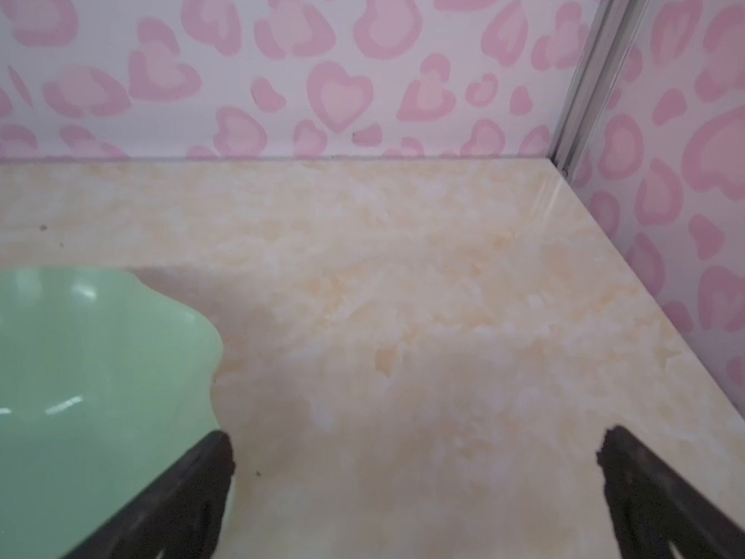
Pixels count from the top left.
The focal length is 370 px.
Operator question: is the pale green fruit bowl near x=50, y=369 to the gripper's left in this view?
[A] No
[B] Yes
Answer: [B]
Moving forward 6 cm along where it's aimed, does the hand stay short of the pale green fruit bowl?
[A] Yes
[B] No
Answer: [A]
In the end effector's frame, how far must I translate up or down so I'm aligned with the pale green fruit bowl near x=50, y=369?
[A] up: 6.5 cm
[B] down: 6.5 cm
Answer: [B]
